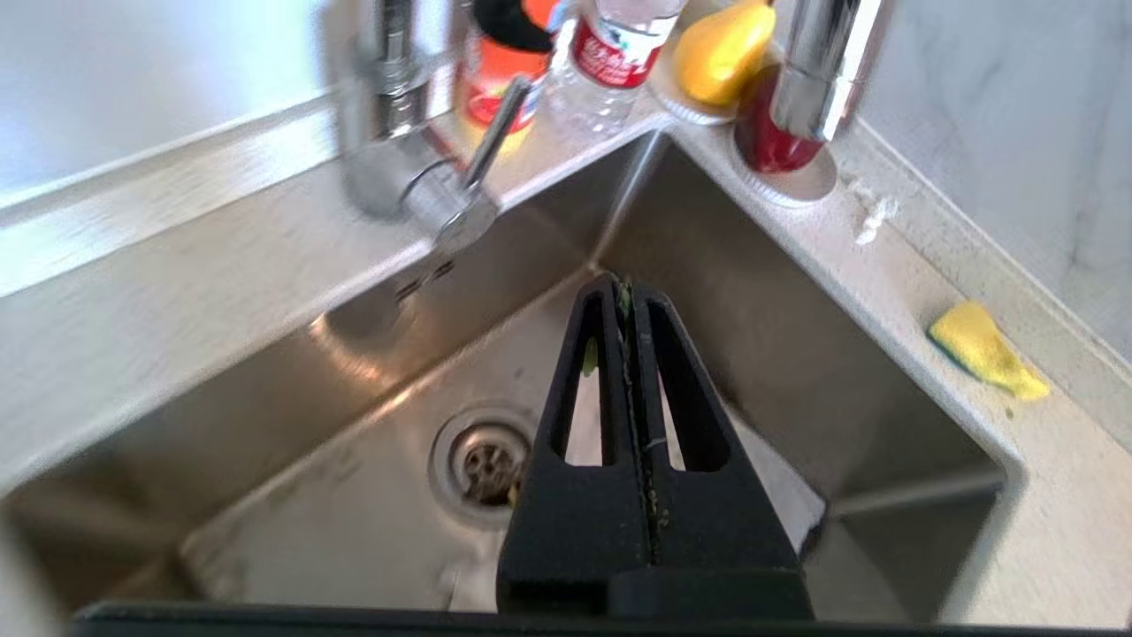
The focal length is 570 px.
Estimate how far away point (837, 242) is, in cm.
48.1
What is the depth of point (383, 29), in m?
0.263
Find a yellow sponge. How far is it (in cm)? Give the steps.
Location: (985, 349)
Edge pixels: (945, 311), (1034, 400)
Size in the image = sqrt((1034 - 945)**2 + (400 - 311)**2) = 126 px
True size ~ 9.4 cm
Distance from the camera = focal length * true size / size in the image = 570 * 9.4 / 126 = 42.5 cm
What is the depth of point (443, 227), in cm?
30.4
